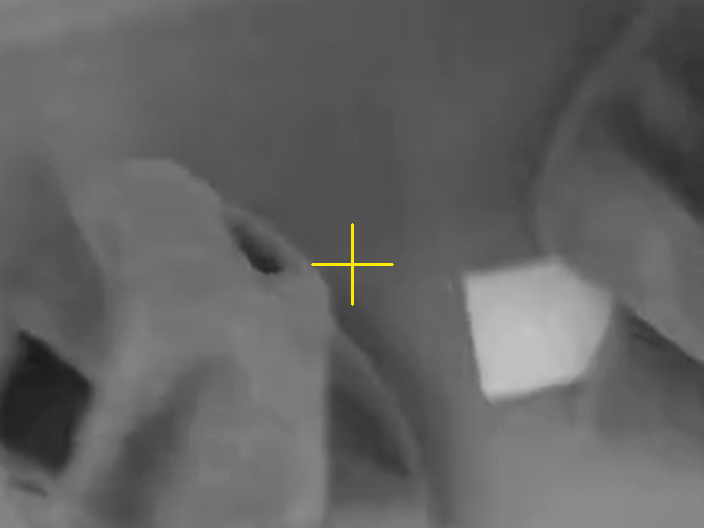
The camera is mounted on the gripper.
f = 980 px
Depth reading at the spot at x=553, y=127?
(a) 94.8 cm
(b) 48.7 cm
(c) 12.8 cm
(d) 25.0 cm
d
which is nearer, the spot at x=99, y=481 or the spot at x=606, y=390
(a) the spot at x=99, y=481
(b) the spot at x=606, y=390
a
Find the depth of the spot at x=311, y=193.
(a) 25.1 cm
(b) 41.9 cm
a
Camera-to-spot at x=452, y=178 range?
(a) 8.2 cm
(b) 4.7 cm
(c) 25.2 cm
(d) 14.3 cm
c
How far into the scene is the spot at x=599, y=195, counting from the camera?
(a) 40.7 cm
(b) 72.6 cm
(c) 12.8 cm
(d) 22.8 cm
d
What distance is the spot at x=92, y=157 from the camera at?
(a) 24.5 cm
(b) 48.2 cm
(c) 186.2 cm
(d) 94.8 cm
a
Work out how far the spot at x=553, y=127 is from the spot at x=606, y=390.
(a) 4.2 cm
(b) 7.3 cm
b
